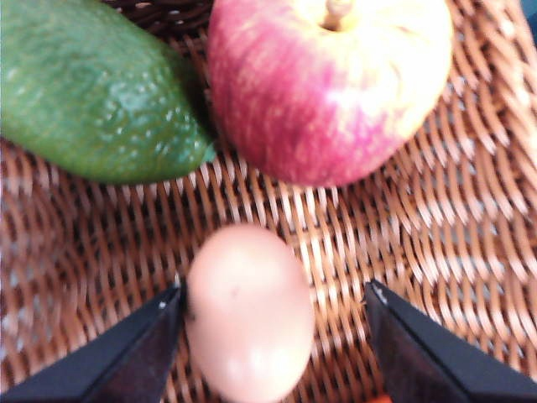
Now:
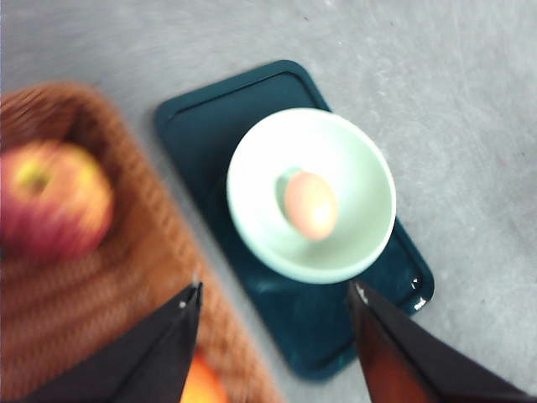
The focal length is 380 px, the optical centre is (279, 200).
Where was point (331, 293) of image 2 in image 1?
out of view
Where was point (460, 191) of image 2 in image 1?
out of view
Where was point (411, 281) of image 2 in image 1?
out of view
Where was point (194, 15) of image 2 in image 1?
out of view
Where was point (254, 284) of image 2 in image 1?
out of view
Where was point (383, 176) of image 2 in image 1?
out of view
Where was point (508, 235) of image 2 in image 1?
out of view
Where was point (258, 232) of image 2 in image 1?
out of view
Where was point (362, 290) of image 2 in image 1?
on the gripper
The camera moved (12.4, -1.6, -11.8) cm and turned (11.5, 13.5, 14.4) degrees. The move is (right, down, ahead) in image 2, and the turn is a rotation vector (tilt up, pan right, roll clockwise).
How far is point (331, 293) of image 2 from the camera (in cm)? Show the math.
Match in image 1: out of view, so can't triangulate
Estimated depth ≈ 33.7 cm
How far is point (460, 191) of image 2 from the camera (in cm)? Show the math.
Match in image 1: out of view, so can't triangulate
Estimated depth ≈ 41.6 cm
